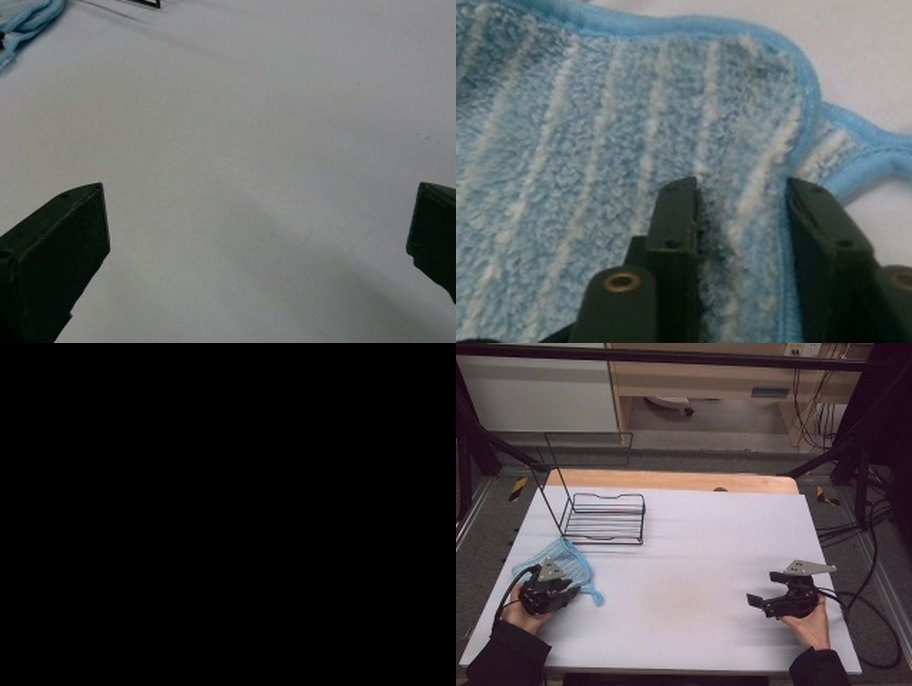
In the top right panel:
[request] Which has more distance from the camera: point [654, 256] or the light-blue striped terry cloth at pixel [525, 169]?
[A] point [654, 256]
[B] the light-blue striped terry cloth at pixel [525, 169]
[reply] B
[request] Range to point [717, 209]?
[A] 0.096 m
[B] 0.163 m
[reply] A
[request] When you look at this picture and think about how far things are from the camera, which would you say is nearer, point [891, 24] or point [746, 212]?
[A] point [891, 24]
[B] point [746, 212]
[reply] B
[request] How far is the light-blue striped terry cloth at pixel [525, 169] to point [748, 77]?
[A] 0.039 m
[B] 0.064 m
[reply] B
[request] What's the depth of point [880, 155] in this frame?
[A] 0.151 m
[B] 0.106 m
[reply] B
